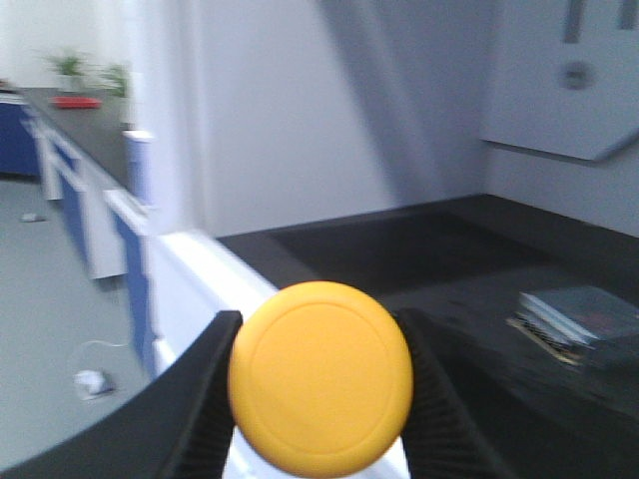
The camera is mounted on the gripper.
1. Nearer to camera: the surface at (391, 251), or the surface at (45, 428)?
It's the surface at (391, 251).
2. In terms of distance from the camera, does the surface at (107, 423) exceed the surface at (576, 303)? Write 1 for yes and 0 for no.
0
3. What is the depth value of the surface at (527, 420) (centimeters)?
Somewhere near 7 centimetres.
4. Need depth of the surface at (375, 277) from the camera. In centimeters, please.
The depth is 70 centimetres.
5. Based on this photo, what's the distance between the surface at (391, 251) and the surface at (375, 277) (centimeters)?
Close to 11 centimetres.
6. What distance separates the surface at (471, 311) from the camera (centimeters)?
I'd estimate 62 centimetres.
